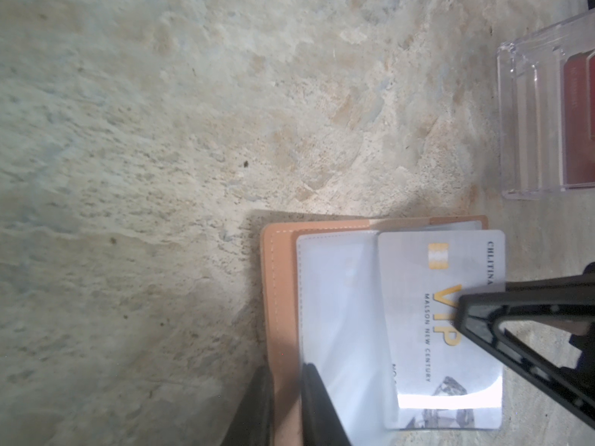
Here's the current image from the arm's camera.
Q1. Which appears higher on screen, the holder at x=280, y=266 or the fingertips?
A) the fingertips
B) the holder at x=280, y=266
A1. B

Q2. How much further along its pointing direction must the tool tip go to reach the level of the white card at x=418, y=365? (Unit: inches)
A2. 0.8 inches

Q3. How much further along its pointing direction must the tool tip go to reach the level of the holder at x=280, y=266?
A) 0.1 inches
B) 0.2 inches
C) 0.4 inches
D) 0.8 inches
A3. D

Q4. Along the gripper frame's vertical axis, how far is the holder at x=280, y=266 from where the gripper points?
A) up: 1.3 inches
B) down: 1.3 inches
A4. A

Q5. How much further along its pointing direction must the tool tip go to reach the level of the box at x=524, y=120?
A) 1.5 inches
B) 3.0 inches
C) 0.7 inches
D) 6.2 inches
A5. D

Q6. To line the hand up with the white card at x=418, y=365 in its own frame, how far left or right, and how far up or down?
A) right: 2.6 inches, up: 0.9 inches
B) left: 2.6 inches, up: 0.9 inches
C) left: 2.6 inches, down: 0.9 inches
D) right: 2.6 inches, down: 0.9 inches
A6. D

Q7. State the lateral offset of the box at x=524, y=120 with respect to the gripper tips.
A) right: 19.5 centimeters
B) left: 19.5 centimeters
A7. A

